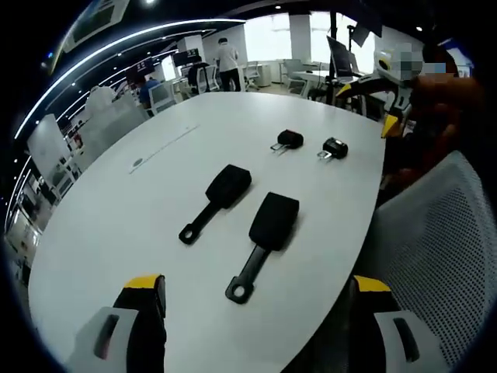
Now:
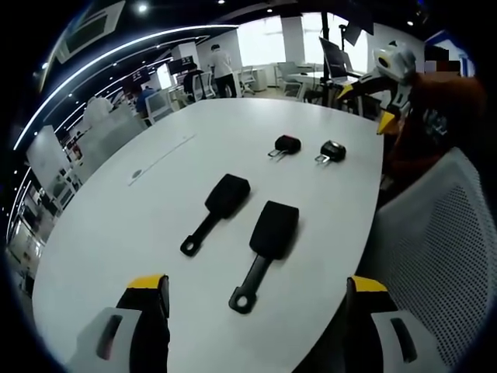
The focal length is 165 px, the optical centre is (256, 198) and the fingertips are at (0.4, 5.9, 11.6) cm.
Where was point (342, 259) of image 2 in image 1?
[340, 253]
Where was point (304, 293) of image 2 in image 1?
[302, 285]
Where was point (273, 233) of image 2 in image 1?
[273, 224]
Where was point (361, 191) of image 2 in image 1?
[361, 189]
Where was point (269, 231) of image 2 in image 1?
[268, 222]
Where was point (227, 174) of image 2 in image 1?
[229, 165]
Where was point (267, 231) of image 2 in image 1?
[267, 222]
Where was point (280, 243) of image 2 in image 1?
[280, 234]
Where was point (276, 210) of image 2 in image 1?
[277, 201]
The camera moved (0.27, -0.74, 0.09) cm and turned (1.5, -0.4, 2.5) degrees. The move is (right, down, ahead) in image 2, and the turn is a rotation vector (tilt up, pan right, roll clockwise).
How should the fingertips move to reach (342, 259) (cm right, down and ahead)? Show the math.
Same point in image 1: (340, 253)
Lens distortion: too large to triangulate
Depth by eye ~ 19.1 cm
Right of the camera ~ 11.6 cm
Down from the camera ~ 8.2 cm
From the fingertips = (right, down, depth) - fingertips = (11.6, 8.2, 19.1) - (0.4, 5.9, 11.6) = (11.2, 2.3, 7.5) cm
Is that point where the fingertips would close? no
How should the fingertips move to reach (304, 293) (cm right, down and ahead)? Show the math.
Same point in image 1: (302, 285)
Lens distortion: too large to triangulate
Depth by eye ~ 17.2 cm
Right of the camera ~ 5.9 cm
Down from the camera ~ 11.6 cm
From the fingertips = (right, down, depth) - fingertips = (5.9, 11.6, 17.2) - (0.4, 5.9, 11.6) = (5.5, 5.7, 5.6) cm
Is that point where the fingertips would close? no
